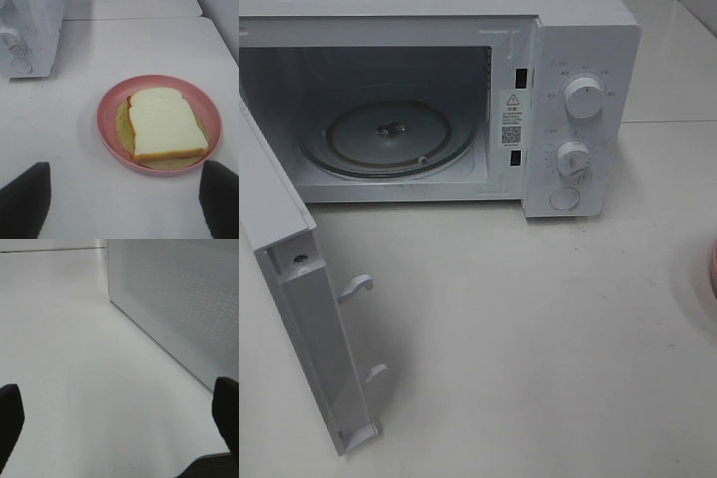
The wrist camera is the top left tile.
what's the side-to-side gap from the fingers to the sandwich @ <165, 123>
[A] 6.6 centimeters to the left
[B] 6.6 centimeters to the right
B

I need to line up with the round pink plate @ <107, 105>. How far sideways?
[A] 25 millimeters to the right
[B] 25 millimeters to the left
B

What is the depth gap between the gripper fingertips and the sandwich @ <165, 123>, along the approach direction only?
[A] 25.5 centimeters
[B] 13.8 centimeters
A

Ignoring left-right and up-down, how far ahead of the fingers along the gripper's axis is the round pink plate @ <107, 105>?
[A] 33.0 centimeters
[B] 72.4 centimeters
A

